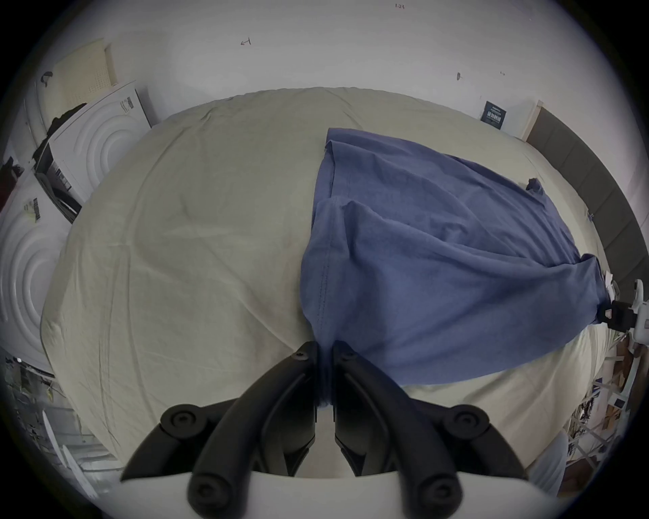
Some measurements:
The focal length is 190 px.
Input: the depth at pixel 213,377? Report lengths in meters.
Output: 0.119 meters, roughly.
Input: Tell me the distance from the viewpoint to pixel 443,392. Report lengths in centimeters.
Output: Pixel 443,392 sits about 11.7 centimeters away.
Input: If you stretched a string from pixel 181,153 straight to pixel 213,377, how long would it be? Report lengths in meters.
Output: The distance is about 0.415 meters.
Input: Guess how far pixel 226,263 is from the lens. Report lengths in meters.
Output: About 0.167 meters.
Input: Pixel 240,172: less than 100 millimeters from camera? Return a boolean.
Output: false
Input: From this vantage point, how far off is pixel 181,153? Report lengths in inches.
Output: Estimated at 11.3 inches.
